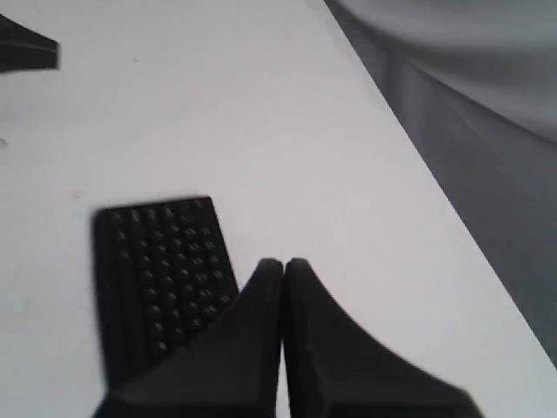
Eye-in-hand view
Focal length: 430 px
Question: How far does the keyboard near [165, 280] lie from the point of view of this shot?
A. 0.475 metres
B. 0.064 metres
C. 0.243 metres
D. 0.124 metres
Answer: A.

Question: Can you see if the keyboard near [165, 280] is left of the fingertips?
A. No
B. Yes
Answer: B.

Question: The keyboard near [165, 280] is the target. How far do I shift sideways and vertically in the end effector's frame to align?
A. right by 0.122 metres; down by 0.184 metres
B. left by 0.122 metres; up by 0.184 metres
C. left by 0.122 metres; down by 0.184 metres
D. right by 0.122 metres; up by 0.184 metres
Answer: C.

